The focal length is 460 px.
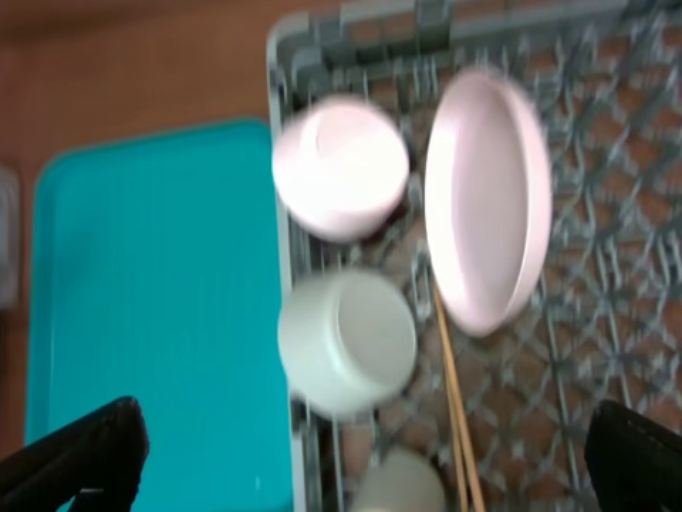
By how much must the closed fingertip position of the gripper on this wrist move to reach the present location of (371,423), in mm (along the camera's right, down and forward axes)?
(24, 118, 326)

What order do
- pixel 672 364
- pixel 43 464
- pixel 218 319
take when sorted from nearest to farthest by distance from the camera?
pixel 43 464 → pixel 672 364 → pixel 218 319

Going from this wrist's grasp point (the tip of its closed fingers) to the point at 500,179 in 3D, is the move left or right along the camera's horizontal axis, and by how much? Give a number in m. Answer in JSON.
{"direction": "right", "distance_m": 0.111}

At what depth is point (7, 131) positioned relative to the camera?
23.49 inches

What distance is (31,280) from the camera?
0.533m

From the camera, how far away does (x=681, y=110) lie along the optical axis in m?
0.407

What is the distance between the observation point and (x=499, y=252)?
0.333m

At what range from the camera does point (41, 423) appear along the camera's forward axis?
50.4 centimetres

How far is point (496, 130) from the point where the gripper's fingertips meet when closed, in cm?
28.0

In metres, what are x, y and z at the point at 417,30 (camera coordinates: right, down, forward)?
(0.072, -0.213, 0.430)

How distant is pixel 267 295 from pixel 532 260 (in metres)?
0.291

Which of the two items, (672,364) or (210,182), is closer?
(672,364)

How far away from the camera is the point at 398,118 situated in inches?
18.36

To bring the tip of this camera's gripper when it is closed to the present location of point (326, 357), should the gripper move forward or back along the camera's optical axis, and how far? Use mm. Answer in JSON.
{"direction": "forward", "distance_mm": 229}

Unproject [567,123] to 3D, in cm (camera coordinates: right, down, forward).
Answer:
(21.7, -12.7, 42.8)

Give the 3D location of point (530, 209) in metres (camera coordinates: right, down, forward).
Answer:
(0.102, -0.025, 0.243)

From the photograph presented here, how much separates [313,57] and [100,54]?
314mm

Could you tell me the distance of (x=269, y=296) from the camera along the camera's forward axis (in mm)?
478

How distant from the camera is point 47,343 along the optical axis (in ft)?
1.714

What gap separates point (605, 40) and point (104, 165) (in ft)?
1.821

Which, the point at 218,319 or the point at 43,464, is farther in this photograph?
the point at 218,319

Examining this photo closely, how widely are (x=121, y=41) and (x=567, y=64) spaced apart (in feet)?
1.715

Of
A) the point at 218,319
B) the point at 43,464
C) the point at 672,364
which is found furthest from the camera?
the point at 218,319

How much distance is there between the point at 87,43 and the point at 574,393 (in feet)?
2.243

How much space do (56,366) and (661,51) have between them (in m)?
0.697

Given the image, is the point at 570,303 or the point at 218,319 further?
the point at 218,319

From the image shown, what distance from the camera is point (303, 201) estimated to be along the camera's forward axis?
1.231 ft
